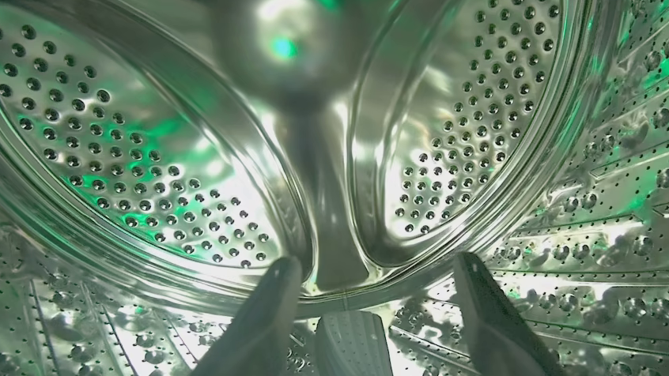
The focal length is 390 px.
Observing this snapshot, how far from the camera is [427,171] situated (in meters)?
0.38

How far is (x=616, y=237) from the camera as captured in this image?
26.9cm

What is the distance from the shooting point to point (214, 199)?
0.39m

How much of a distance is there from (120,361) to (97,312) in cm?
5.0

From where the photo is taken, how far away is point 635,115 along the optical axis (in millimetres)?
277

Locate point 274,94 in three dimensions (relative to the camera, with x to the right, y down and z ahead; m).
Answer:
(-0.050, -0.079, 0.340)

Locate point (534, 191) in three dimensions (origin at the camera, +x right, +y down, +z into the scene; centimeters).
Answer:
(19.7, 0.4, 36.6)

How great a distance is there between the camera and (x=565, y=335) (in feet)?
0.89

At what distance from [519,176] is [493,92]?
0.297ft

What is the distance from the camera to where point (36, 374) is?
0.28 m

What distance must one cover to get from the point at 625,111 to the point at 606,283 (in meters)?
0.14

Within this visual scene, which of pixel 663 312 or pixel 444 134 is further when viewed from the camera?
pixel 444 134

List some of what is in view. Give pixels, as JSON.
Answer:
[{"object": "ribbed paddle", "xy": [354, 357]}, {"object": "perforated steel drum", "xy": [119, 158]}]

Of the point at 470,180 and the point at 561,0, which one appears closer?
the point at 561,0

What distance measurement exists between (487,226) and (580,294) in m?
0.12

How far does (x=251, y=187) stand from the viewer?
383 millimetres

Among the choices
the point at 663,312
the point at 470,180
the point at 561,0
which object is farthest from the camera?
the point at 470,180

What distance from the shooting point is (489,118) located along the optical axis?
0.36 m
